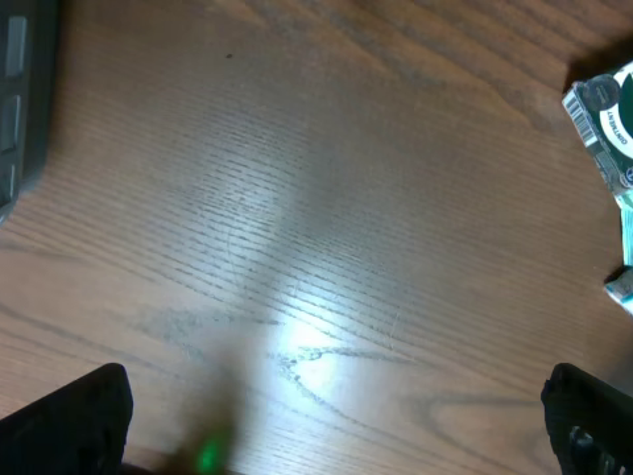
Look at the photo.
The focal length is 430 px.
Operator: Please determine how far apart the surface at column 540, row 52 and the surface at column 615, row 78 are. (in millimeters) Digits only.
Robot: 40
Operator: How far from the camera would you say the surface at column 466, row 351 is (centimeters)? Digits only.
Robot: 30.8
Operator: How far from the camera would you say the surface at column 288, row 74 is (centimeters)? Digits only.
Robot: 24.2
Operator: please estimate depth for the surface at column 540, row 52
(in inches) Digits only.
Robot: 9.0
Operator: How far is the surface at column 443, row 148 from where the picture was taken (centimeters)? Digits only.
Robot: 25.2
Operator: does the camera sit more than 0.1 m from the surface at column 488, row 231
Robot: Yes.
